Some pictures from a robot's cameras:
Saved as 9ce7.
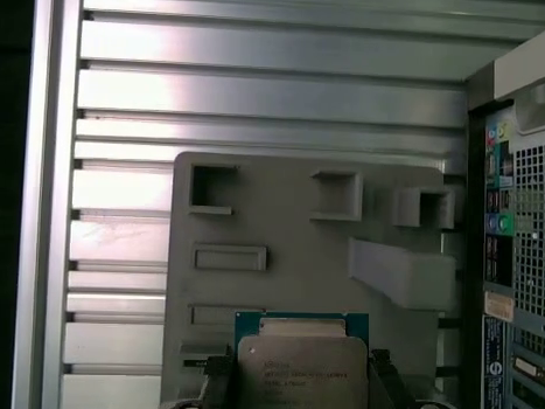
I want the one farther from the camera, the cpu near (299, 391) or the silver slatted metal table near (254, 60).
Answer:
the silver slatted metal table
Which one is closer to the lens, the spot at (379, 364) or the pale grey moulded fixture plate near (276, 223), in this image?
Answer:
the spot at (379, 364)
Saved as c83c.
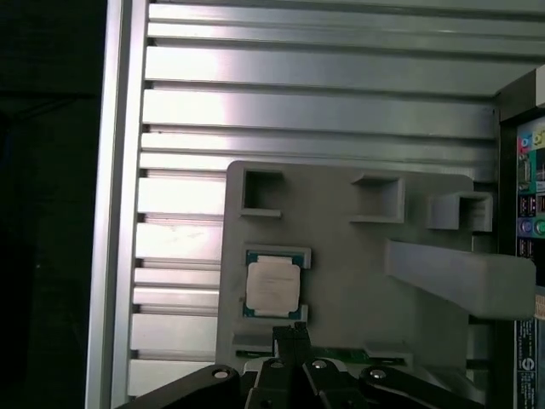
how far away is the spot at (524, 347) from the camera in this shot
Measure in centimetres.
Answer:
27.9cm
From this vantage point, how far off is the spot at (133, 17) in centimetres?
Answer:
30.5cm
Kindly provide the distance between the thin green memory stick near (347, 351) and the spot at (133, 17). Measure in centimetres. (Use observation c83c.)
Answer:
35.2cm
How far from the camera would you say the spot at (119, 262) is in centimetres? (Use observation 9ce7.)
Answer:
36.6cm
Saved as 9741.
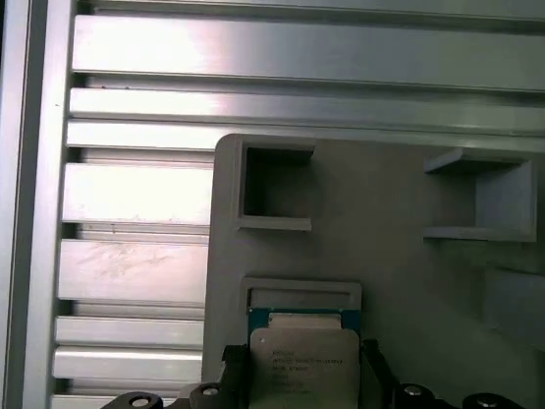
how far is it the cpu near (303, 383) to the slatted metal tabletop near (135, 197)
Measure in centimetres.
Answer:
12.4cm
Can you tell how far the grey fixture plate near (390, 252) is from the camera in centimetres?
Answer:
19.6cm
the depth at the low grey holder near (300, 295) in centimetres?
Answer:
18.4cm
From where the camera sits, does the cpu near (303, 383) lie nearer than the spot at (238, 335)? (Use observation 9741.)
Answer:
yes
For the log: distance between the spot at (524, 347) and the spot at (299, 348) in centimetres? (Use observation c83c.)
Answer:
25.3cm
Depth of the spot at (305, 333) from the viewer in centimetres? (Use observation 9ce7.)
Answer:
15.4cm
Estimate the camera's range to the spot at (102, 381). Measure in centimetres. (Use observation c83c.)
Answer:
29.3cm
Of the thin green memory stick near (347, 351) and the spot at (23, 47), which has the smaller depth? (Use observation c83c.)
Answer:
the thin green memory stick near (347, 351)
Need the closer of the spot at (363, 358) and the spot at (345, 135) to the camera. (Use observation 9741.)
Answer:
the spot at (363, 358)
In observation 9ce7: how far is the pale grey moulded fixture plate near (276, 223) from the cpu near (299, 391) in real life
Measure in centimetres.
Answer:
22.1cm
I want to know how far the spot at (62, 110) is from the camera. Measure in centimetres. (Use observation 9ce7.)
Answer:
36.3cm
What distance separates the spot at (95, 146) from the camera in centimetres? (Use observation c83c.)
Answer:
112.8cm
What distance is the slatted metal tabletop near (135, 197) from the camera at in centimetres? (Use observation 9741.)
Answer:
20.5cm
